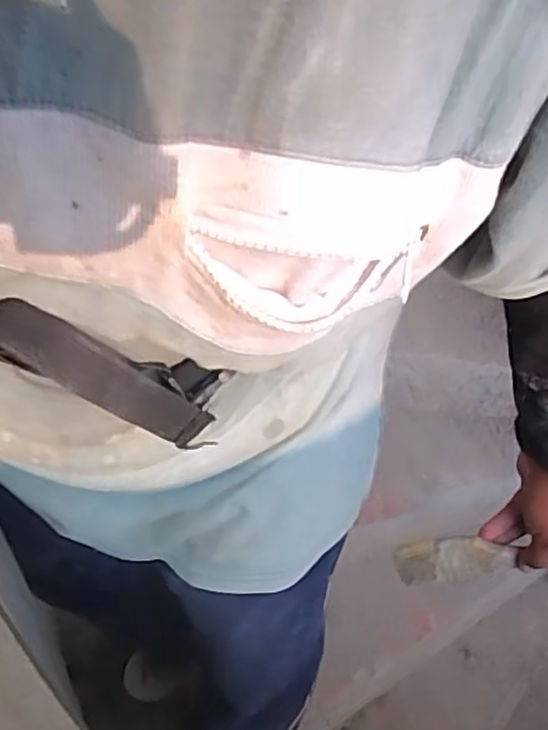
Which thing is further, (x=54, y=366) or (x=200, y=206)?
(x=54, y=366)

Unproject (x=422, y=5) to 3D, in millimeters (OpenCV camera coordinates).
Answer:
(38, -85, 193)

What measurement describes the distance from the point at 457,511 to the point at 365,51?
1290 millimetres

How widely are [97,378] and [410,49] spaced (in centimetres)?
18.1

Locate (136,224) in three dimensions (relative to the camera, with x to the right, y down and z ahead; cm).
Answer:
(-4.3, -4.1, 23.7)

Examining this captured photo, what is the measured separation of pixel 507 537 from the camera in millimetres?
576

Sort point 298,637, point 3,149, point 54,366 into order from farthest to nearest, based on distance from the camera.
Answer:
point 298,637 > point 54,366 > point 3,149

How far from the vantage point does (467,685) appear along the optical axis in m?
1.336

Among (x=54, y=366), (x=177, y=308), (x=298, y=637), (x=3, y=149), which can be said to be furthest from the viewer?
(x=298, y=637)

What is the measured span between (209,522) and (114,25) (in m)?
0.365

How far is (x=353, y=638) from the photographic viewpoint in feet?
3.806

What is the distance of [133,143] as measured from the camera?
0.216m

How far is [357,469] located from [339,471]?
0.025 metres

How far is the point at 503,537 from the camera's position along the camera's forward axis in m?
0.576

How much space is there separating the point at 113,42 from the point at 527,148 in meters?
0.137

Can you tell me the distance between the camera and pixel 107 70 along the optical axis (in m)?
0.204

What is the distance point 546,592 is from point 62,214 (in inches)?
59.72

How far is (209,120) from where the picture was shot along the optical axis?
21.6 centimetres

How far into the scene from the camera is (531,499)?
0.531 m

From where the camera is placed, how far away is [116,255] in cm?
25.3

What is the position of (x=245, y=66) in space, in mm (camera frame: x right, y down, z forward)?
(-6, -74, 205)

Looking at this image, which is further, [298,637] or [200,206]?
[298,637]
